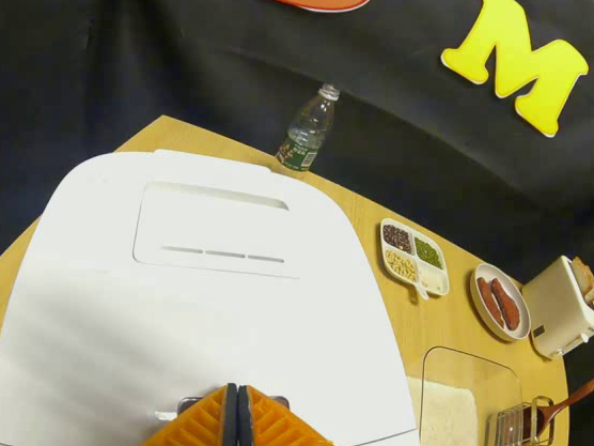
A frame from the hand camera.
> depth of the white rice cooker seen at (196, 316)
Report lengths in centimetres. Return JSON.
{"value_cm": 15.4}
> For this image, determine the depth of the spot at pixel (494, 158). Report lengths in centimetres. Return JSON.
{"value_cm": 64.3}
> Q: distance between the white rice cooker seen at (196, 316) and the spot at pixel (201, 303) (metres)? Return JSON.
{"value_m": 0.009}
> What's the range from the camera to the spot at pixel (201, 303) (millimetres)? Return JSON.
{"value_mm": 161}
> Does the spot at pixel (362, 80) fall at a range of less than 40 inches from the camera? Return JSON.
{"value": true}
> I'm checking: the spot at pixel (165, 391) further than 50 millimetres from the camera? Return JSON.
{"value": true}
